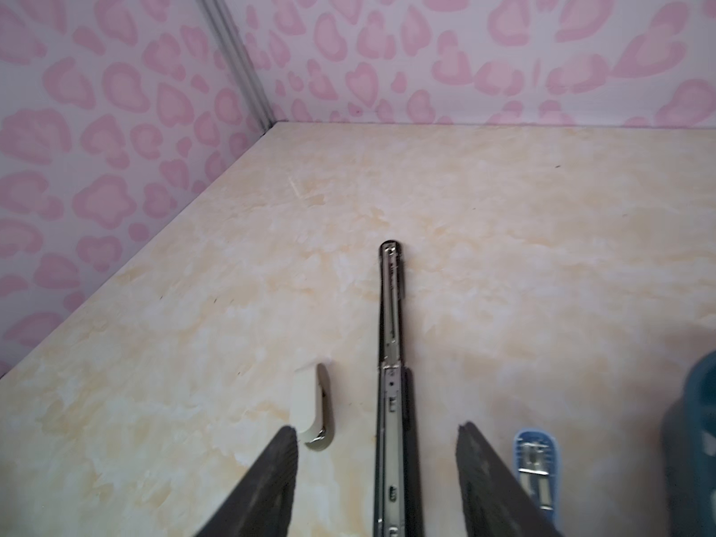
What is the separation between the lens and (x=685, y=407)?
155 millimetres

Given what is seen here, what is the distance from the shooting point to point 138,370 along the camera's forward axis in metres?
0.372

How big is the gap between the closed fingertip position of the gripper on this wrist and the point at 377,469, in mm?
161

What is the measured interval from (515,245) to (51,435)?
550 millimetres

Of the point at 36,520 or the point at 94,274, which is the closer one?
the point at 36,520

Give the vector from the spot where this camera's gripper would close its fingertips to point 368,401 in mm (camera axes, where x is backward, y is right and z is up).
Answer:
(-180, 6, -63)

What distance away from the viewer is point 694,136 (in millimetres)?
352

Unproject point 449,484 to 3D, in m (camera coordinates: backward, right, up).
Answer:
(-0.219, 0.068, -0.150)

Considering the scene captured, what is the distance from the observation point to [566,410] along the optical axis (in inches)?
8.82

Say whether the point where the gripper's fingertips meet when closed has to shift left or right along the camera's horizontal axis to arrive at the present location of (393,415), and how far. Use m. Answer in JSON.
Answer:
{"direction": "right", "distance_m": 0.024}

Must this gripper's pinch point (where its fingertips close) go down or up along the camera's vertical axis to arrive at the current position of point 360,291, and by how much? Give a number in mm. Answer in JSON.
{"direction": "up", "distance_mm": 25}

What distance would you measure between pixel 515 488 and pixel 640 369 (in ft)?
0.829

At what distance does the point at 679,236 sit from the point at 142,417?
578mm

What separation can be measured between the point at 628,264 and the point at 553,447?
0.206 meters

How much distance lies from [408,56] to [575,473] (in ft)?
1.875

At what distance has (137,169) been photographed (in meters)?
0.587

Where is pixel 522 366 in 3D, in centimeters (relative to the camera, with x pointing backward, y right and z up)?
(-25.2, 14.4, -8.0)

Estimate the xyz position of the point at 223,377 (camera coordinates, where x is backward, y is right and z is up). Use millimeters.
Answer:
(-333, -144, -110)

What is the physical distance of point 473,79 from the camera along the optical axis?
1.589 feet

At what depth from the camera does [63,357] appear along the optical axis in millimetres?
420

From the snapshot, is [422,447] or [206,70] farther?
[206,70]

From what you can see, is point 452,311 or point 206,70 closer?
point 452,311

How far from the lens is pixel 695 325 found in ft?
0.762

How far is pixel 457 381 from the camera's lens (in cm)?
26.1

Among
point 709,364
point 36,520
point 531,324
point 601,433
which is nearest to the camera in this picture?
point 709,364

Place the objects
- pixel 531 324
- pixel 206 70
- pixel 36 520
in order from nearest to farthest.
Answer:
pixel 531 324
pixel 36 520
pixel 206 70

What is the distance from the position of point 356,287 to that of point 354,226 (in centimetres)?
10.0
